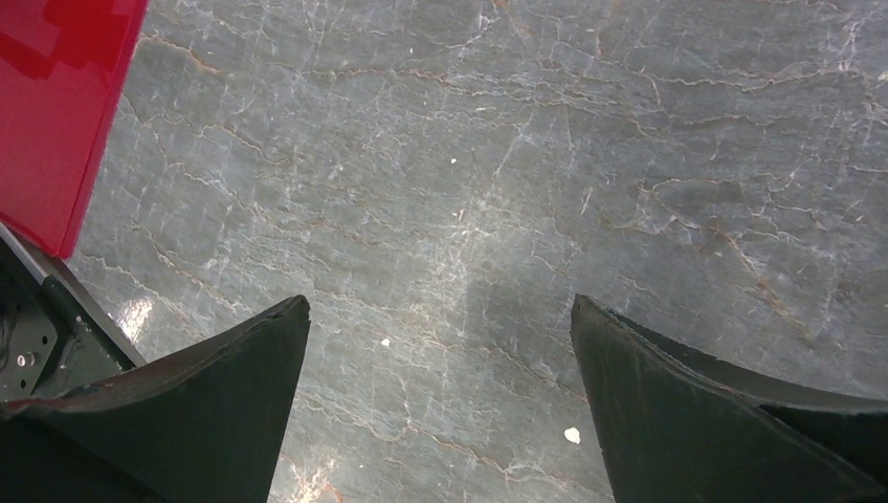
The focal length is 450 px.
How much farther forward along the tool axis is the red cover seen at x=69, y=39 than the fingertips? Answer in inches.
Answer: 9.9 inches
left shift needed to align gripper with the red cover? (Y/N)
Answer: Y
